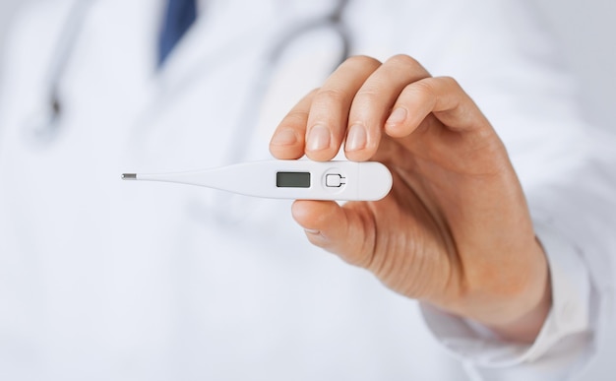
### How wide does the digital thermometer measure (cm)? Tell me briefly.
To fit around the digital thermometer, the fingers should spread 1.7 cm.

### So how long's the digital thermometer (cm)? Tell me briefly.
In the real world, the longest dimension of the digital thermometer is about 12.4 cm.

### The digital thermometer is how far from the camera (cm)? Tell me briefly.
The camera is separated from the digital thermometer by 55.2 cm.

